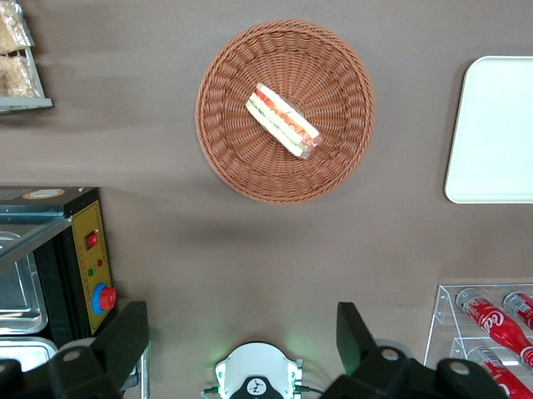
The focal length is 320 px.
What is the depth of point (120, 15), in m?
0.524
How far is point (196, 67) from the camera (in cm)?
55.1
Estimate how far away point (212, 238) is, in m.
0.648
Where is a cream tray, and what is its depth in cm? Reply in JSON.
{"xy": [495, 128], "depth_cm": 59.5}
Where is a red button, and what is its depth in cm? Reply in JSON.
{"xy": [92, 240], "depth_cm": 57.4}
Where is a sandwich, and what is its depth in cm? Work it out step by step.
Position in the image: (283, 120)
Opposite edges: (271, 133), (294, 108)
Apparent size = √((294 - 271)² + (133 - 108)²) = 34 px
Physical size ≈ 5.1 cm
Distance = focal length × physical size / apparent size = 320 × 5.1 / 34 = 48.0 cm
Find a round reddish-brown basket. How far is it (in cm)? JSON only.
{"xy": [225, 159], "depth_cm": 56.6}
